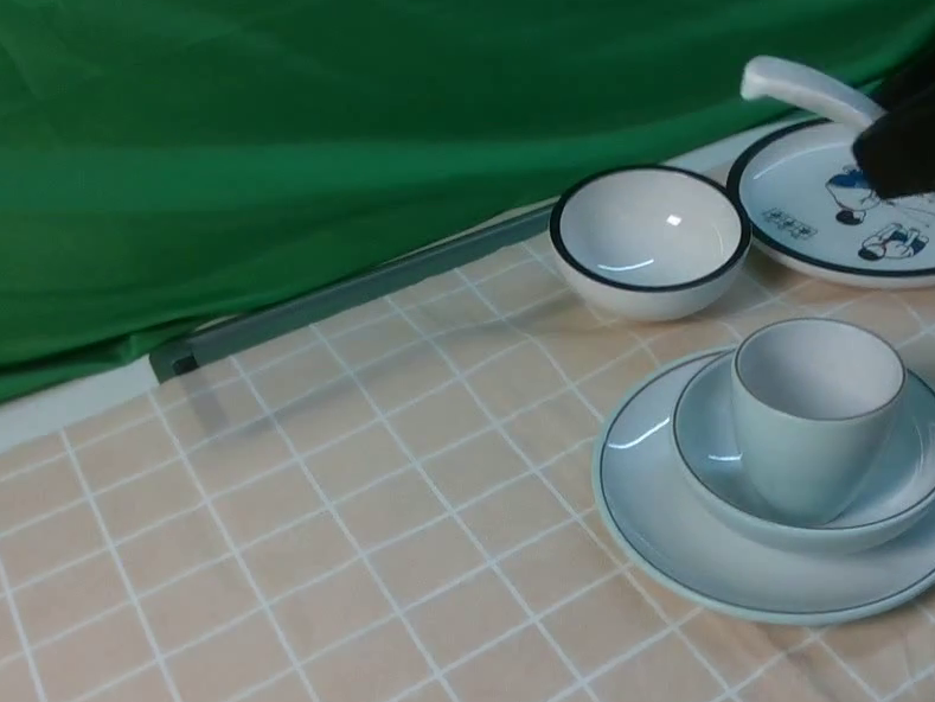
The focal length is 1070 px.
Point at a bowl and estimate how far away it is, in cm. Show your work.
Pixel: (649, 233)
Edge pixels: (555, 250), (750, 237)
Span in pixels = sqrt((750 - 555)^2 + (250 - 237)^2) = 195 px
True span: about 10.8 cm
Distance from the camera = focal length * true span / span in pixels = 1070 * 10.8 / 195 = 59.3 cm
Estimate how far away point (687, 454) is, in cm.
47.9
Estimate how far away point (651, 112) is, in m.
0.732
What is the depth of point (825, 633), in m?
0.463
